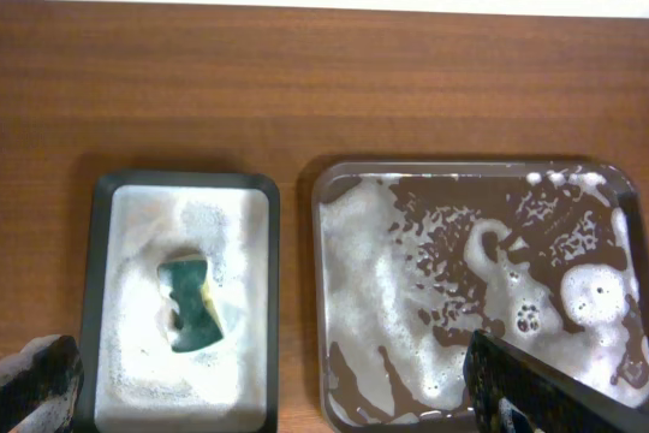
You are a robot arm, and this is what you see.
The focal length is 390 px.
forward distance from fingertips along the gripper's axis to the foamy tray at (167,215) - 312 millimetres
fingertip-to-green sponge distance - 305 millimetres
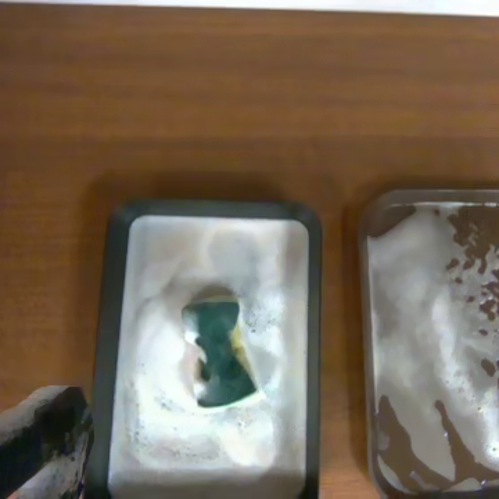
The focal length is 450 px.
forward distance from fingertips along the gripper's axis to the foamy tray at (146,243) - 313 millimetres
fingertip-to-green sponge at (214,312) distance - 307 millimetres
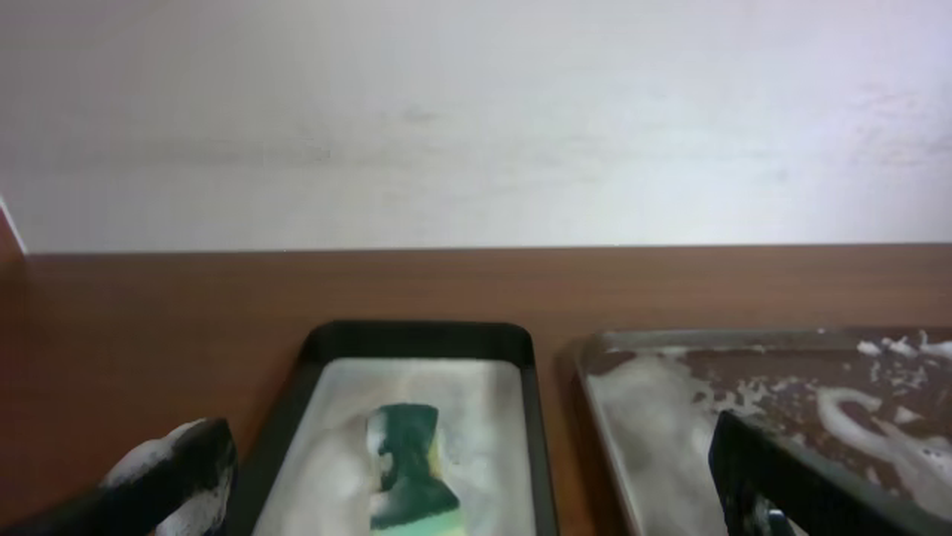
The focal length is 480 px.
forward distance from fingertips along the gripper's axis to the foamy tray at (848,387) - 251 millimetres
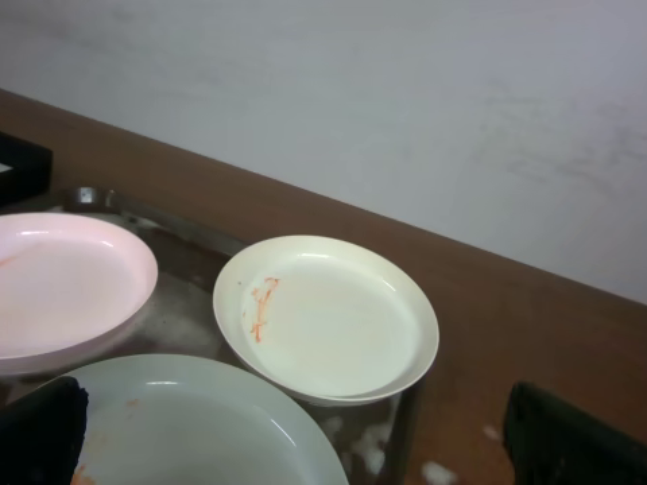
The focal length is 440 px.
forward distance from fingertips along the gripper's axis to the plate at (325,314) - 257 millimetres
